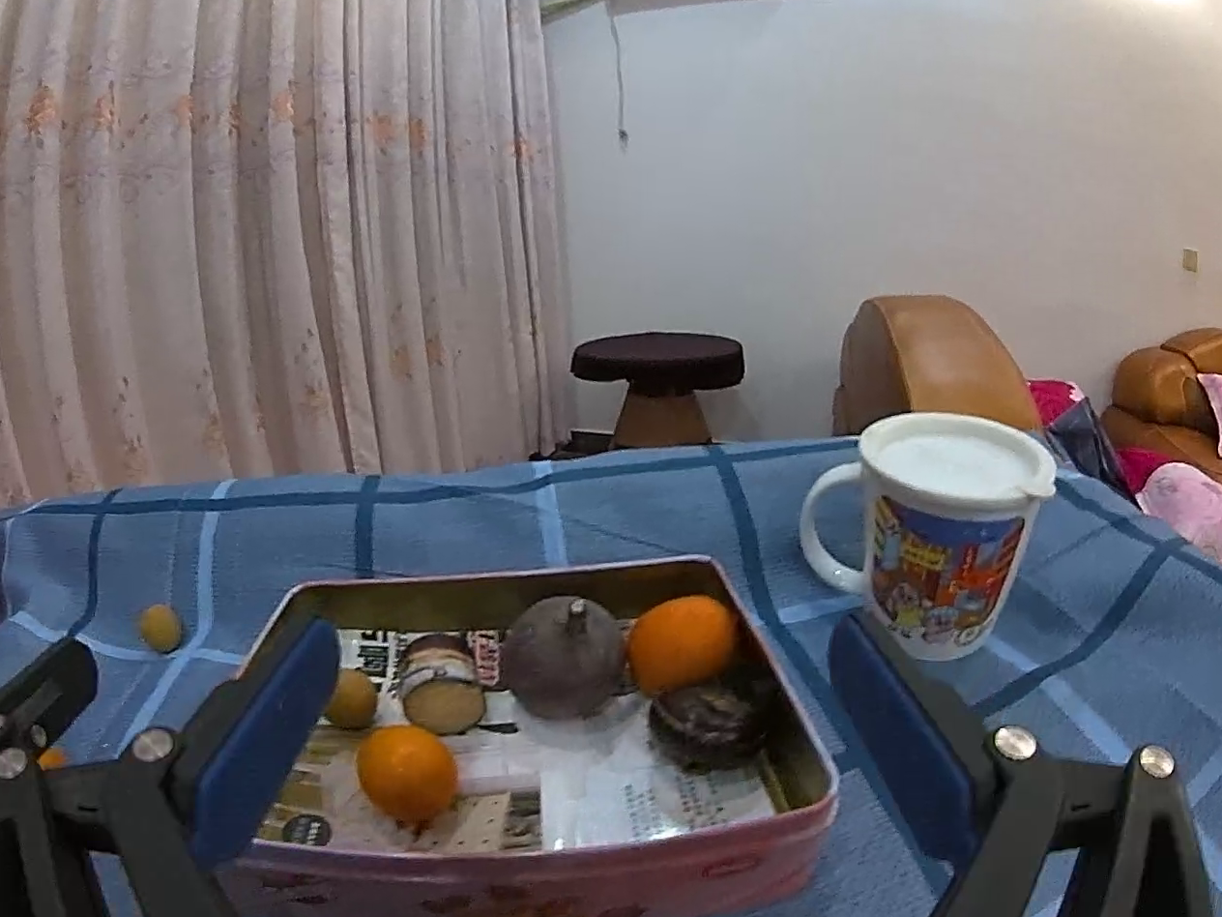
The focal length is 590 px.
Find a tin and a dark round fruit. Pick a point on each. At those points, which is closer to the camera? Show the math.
Tin: at (540, 877), depth: about 12.3 cm
Dark round fruit: at (565, 657), depth: about 21.4 cm
Depths: 12.3 < 21.4
Answer: tin
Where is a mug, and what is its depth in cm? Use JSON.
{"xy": [946, 534], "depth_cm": 20.8}
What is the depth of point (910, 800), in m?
0.07
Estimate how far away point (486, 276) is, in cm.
206.7
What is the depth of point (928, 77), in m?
1.67
